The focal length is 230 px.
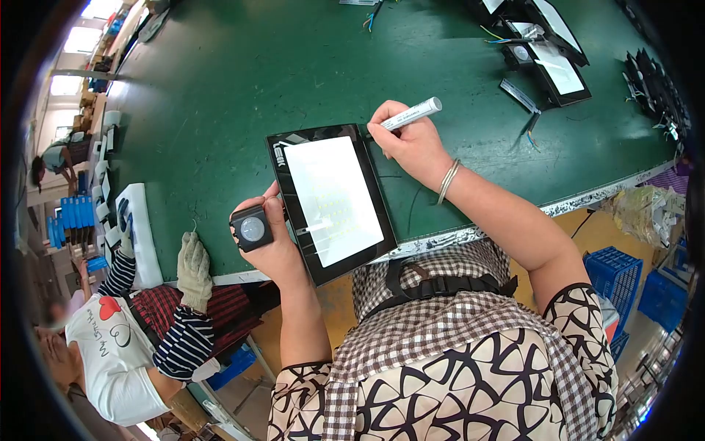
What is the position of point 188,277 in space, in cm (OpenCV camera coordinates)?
(-37.8, 12.6, 37.9)

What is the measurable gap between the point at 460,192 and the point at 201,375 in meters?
0.762

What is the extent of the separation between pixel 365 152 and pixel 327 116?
89mm

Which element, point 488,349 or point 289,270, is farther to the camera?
point 289,270

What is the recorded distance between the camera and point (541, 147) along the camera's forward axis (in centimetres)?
26.1

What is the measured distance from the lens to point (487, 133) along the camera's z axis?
0.920 feet

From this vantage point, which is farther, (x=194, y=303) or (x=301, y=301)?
(x=194, y=303)

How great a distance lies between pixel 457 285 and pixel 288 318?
225 millimetres

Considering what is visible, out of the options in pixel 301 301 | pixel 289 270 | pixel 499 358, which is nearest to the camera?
pixel 499 358

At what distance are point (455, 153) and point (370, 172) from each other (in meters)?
0.128

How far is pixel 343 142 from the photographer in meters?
0.289

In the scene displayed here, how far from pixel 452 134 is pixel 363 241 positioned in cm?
20.1

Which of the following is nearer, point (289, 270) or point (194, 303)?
point (289, 270)

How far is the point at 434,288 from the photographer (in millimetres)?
265

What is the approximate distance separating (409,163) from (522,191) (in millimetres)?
199

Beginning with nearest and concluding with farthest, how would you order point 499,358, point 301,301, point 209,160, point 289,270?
point 499,358 → point 289,270 → point 301,301 → point 209,160

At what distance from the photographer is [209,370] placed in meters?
0.431

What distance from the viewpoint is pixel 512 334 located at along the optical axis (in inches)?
5.52

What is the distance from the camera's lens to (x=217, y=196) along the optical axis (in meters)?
0.389

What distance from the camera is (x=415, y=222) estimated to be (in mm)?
324

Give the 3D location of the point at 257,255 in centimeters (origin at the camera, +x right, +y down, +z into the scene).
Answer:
(-11.1, 3.8, 22.4)

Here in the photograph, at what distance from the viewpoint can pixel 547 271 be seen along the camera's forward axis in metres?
0.209

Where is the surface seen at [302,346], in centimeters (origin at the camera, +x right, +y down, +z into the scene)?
(-8.4, 18.3, 28.3)
